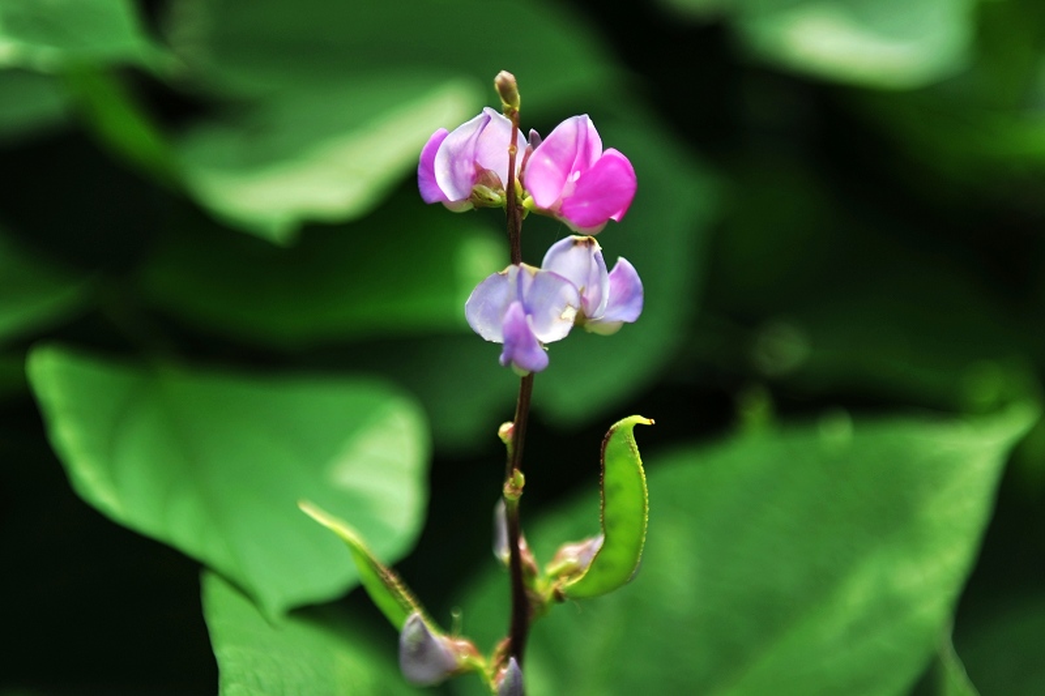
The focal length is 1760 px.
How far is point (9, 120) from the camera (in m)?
0.424
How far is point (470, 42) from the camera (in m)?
0.495
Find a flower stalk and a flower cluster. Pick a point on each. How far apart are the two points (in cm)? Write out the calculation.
Flower stalk: pixel (525, 396), depth ≈ 25.1 cm
Flower cluster: pixel (549, 192), depth ≈ 25.2 cm
Offset across the image ≈ 2.9 cm
Depth offset = 25.2 - 25.1 = 0.1 cm
Straight-line distance = sqrt(offset across the image^2 + depth offset^2) = sqrt(2.9^2 + 0.1^2) = 2.9 cm
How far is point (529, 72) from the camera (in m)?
0.476
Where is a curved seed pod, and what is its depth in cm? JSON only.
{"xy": [617, 515], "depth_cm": 26.3}
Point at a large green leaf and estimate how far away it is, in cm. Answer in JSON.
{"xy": [241, 465], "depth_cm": 36.9}
